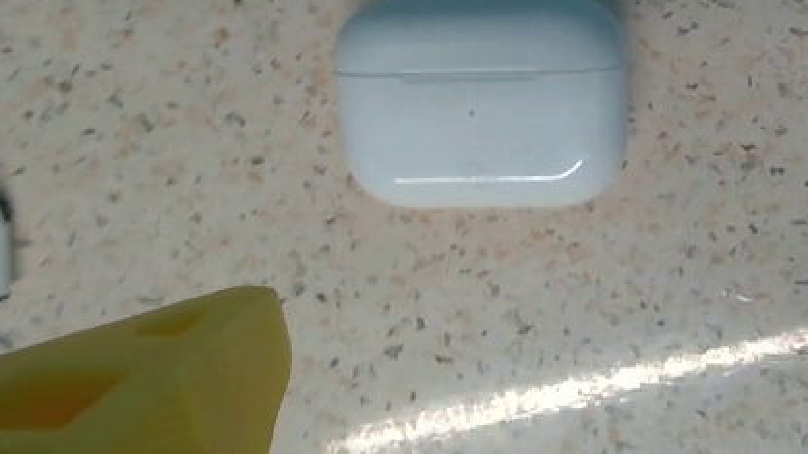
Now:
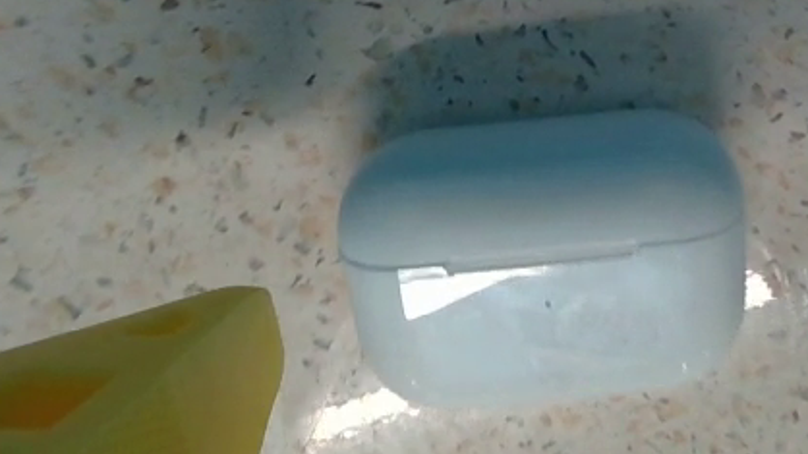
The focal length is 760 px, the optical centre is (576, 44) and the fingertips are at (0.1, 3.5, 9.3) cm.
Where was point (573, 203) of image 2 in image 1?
[493, 37]
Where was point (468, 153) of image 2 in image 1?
[427, 4]
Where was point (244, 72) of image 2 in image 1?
out of view
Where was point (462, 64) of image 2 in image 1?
out of view
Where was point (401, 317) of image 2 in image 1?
[367, 114]
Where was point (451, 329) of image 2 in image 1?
[402, 127]
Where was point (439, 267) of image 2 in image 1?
[397, 78]
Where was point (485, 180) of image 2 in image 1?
[434, 18]
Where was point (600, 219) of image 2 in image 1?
[511, 50]
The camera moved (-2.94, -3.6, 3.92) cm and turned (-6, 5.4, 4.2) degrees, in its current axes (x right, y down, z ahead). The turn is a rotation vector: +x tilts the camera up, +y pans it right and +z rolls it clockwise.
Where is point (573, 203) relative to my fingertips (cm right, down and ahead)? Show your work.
Match in image 1: (493, 37)
Lens distortion: small
With the camera's turn undone = (493, 37) rotated by (6, -5.4, -4.2) degrees = (416, -35)
Disparity in y = -35 - 203 = -238 px
Pixels from centre = -35 - 44 = -79 px
Depth = (focal length × move down - pixels from centre × move ahead) / disparity = (760 × (-3.6) - (-79) × 3.92) / (-238) = (-2736 - (-309.68)) / (-238) = -2426.32 / (-238) = 10.2 cm
Right of the camera = (x - centre x) × depth / focal length = (573 - 576) × 10.2 / 760 = 0.0 cm
Down from the camera = (y - centre y) × depth / focal length = (203 - 44) × 10.2 / 760 = 2.1 cm
From the fingertips = (right, down, depth) - fingertips = (0.0, 2.1, 10.2) - (0.1, 3.5, 9.3) = (-0.1, -1.4, 0.9) cm
Between the fingers? maybe
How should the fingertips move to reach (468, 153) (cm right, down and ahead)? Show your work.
Match in image 1: (427, 4)
Lens distortion: small
With the camera's turn undone = (427, 4) rotated by (6, -5.4, -4.2) degrees = (343, -64)
Disparity in y = -64 - 153 = -217 px
Pixels from centre = -64 - 44 = -108 px
Depth = (focal length × move down - pixels from centre × move ahead) / disparity = (760 × (-3.6) - (-108) × 3.92) / (-217) = (-2736 - (-423.36)) / (-217) = -2312.64 / (-217) = 10.7 cm
Right of the camera = (x - centre x) × depth / focal length = (468 - 576) × 10.7 / 760 = -1.5 cm
Down from the camera = (y - centre y) × depth / focal length = (153 - 44) × 10.7 / 760 = 1.5 cm
From the fingertips = (right, down, depth) - fingertips = (-1.5, 1.5, 10.7) - (0.1, 3.5, 9.3) = (-1.6, -2.0, 1.4) cm
Between the fingers? no
